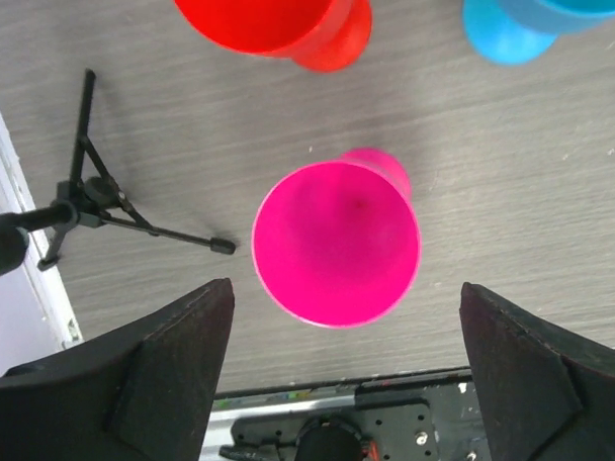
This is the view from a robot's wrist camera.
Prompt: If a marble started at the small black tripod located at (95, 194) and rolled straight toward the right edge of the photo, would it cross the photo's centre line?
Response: Yes

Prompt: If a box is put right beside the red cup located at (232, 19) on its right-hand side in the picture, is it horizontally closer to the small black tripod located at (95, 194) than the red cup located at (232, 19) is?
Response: No

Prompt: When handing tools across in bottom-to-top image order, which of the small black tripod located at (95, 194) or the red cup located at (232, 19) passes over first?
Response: The small black tripod

